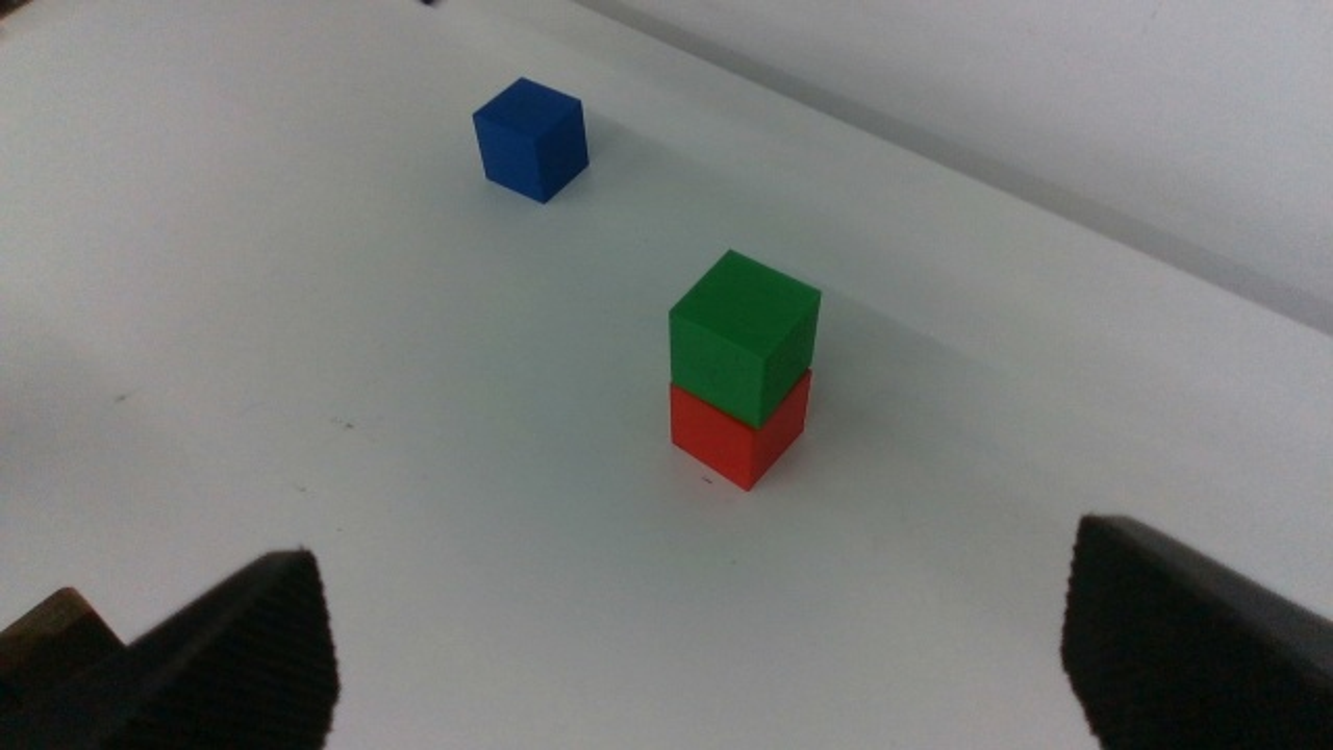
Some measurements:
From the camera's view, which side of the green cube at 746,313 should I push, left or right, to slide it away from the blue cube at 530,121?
Left

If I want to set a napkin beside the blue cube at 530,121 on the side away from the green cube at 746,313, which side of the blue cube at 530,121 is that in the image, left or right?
Left

